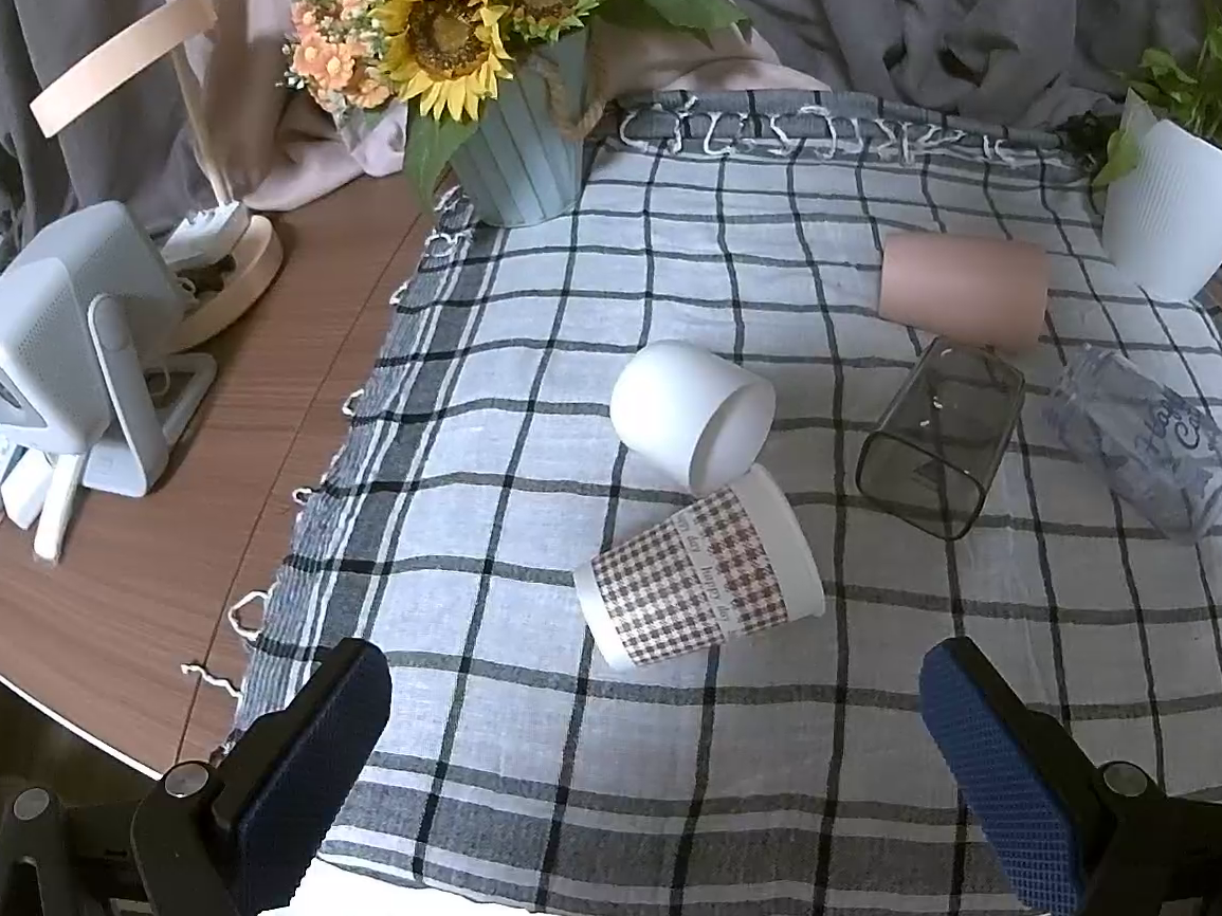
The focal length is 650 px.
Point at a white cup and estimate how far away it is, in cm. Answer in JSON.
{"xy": [690, 419], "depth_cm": 29.8}
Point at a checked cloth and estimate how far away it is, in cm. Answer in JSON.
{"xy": [558, 747], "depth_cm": 27.1}
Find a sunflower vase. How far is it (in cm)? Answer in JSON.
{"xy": [521, 170], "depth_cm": 46.2}
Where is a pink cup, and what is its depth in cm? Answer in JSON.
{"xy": [965, 292], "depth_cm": 35.8}
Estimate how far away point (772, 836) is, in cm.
23.9
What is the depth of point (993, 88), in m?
0.461
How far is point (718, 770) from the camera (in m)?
0.259
